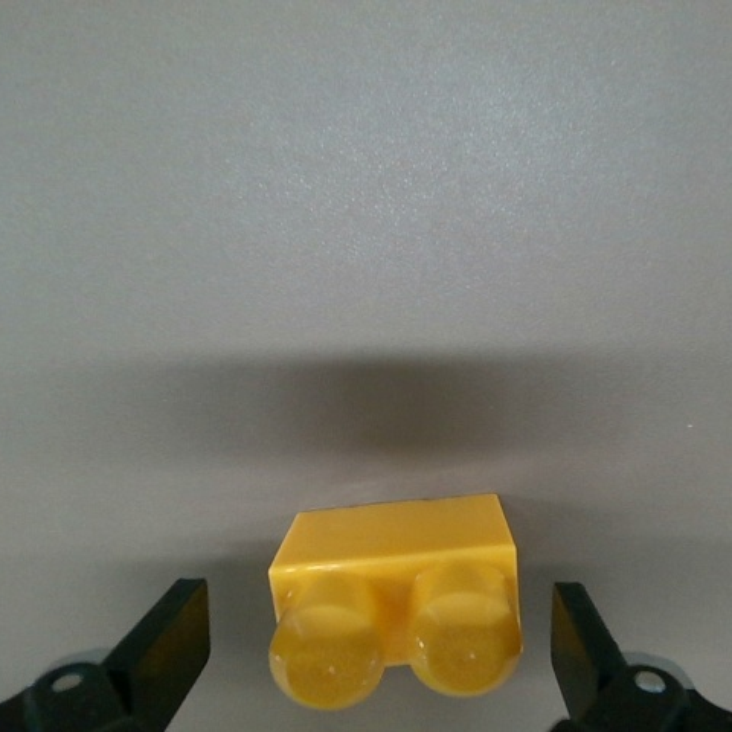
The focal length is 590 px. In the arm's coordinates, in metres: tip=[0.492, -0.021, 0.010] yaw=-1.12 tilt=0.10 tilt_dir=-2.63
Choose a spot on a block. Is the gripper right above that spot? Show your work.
Block: at (392, 603)
Spot straight below the gripper: (382, 596)
Offset right in the image ≈ 0.003 m
Offset up in the image ≈ 0.006 m
Image right, in the arm's axes = (cos(yaw), sin(yaw)) = (cos(-1.12), sin(-1.12)) = (0.436, -0.900)
Image up, in the arm's axes = (-sin(yaw), cos(yaw)) = (0.900, 0.436)
Move = offset right × image right + offset up × image up = 0.003 × (0.436, -0.900) + 0.006 × (0.900, 0.436) = (0.007, 0.000) m
New position = tip + move = (0.492, -0.021) + (0.007, 0.000) = (0.499, -0.021) m
Distance to move = √(0.007² + 0.000²) = 0.007 m
Lined up (within 0.02 m)? 0.007 < 0.02, so yes
